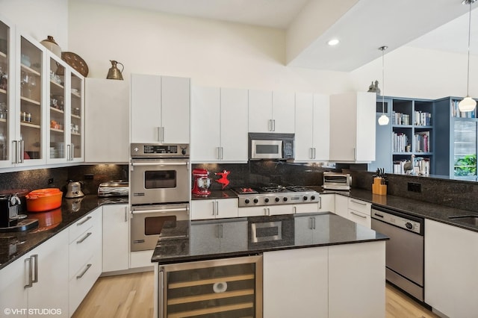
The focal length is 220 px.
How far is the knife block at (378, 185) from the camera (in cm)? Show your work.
Opposite edges: (379, 176), (379, 195)
Actual size ≈ 26.9 cm
Size in pixels = 195 − 176 = 19 px
Depth = focal length × actual size ÷ size in pixels = 220 × 26.9 ÷ 19 = 311.5 cm
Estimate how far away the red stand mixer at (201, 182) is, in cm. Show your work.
Opposite edges: (201, 168), (201, 196)
Actual size ≈ 39.1 cm
Size in pixels = 196 − 168 = 28 px
Depth = focal length × actual size ÷ size in pixels = 220 × 39.1 ÷ 28 = 307.2 cm
